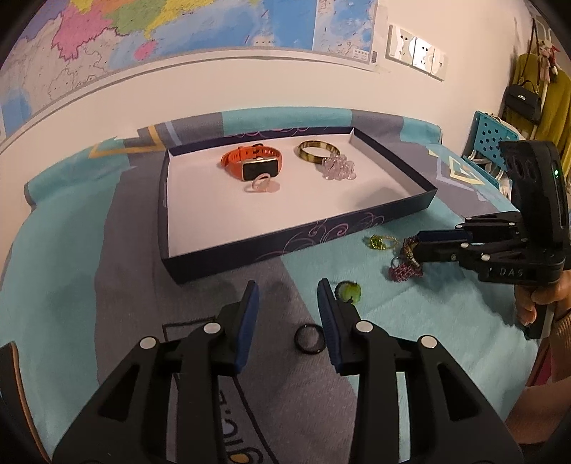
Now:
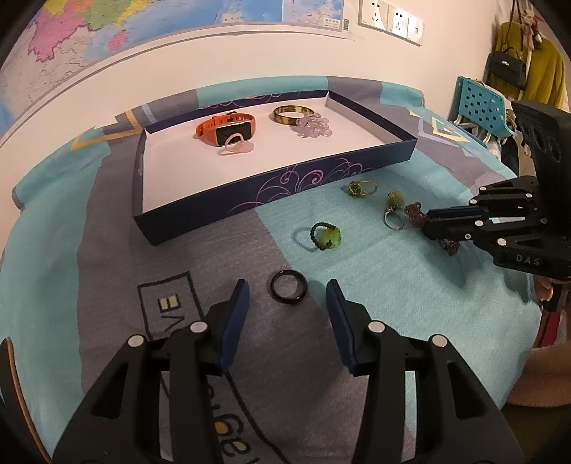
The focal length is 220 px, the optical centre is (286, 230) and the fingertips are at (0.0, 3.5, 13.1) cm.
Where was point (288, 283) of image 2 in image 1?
[309, 336]
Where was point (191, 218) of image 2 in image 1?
[218, 263]
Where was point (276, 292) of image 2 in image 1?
[299, 343]
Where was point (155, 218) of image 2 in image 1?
[182, 262]
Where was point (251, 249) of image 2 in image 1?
[276, 300]
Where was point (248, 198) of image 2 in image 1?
[276, 249]
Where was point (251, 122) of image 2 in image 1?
[278, 160]
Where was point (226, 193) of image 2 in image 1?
[255, 244]
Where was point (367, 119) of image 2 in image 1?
[390, 162]
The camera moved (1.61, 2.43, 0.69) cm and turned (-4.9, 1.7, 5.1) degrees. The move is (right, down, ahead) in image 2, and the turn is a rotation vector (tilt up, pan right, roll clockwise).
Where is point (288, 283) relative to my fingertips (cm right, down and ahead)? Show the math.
Match in image 1: (309, 336)
Lens distortion: too large to triangulate
Depth by eye ≈ 13.2 cm
Right of the camera = (x - centre x) · depth / focal length = (288 - 286) · 13.2 / 220 = 0.1 cm
Down from the camera = (y - centre y) · depth / focal length = (283 - 230) · 13.2 / 220 = 3.2 cm
From the fingertips = (right, down, depth) - fingertips = (0.1, 3.2, 13.2) - (0.0, 3.5, 13.1) = (0.1, -0.3, 0.1) cm
Between the fingers? yes
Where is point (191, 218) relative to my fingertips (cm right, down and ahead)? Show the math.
Match in image 1: (218, 263)
Lens distortion: too large to triangulate
Depth by eye ≈ 14.6 cm
Right of the camera ≈ -6.8 cm
Down from the camera ≈ -0.8 cm
From the fingertips = (right, down, depth) - fingertips = (-6.8, -0.8, 14.6) - (0.0, 3.5, 13.1) = (-6.8, -4.3, 1.5) cm
Between the fingers? no
